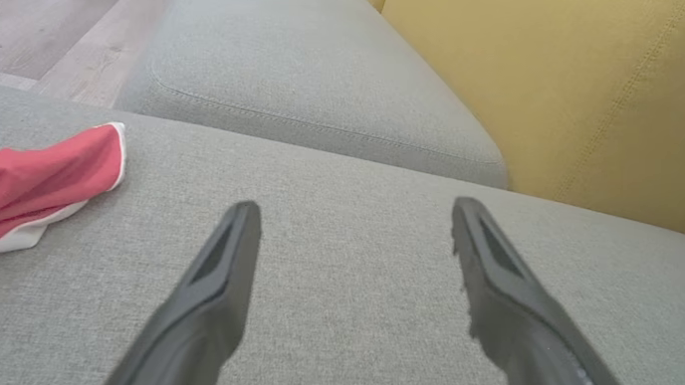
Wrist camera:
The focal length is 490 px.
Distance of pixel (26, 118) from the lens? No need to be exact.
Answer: 0.37 metres
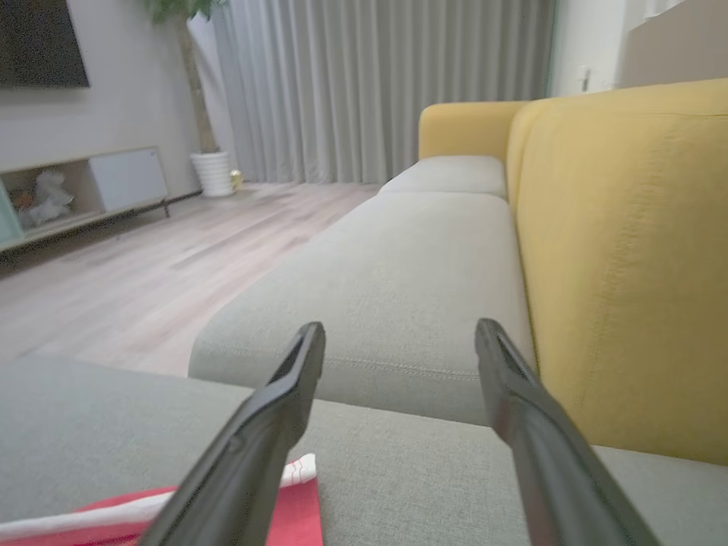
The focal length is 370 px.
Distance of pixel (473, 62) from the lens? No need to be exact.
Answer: 3.19 metres
